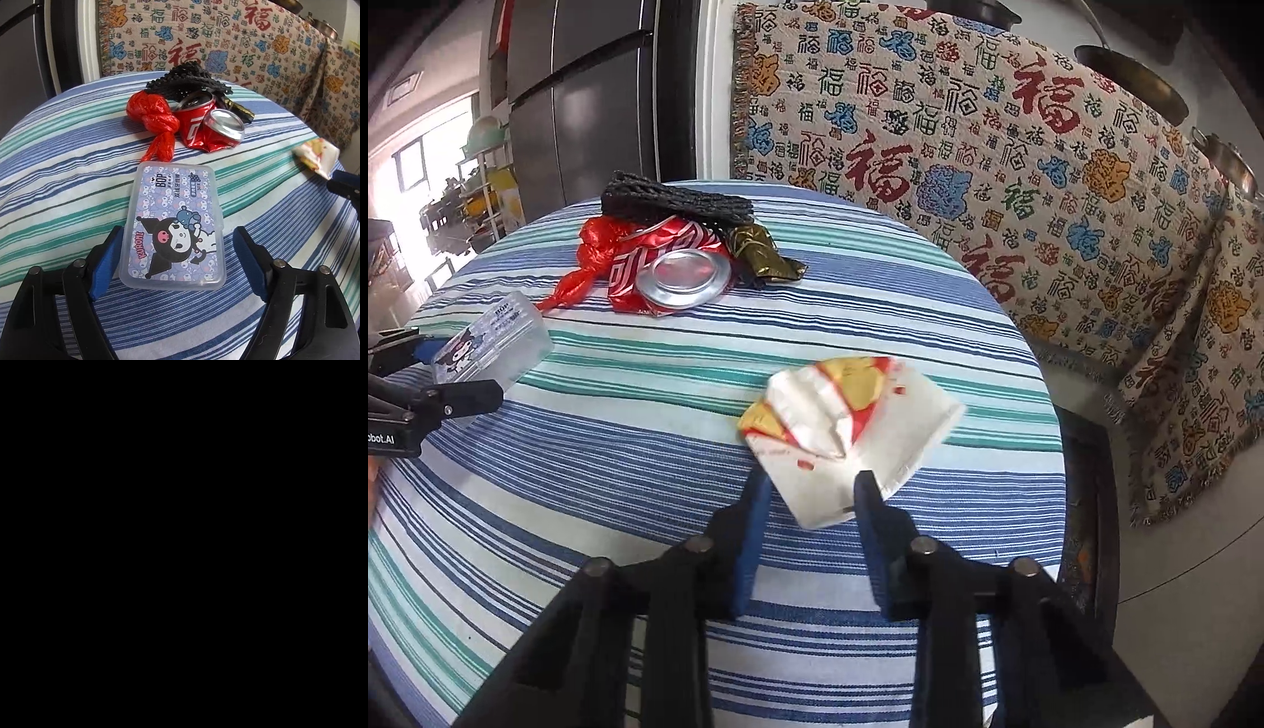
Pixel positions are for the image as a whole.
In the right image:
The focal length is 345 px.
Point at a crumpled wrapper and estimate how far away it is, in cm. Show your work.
Location: (850, 417)
Edge pixels: (814, 364), (898, 490)
Apparent span = sqrt((898 - 814)**2 + (490 - 364)**2) = 151 px
Real span ~ 7.2 cm
Depth = focal length * real span / apparent span = 345 * 7.2 / 151 = 16.5 cm
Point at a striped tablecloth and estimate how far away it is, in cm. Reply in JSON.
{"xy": [593, 448], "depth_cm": 13.9}
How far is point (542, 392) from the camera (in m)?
0.157
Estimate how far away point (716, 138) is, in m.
0.516
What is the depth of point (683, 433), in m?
0.154
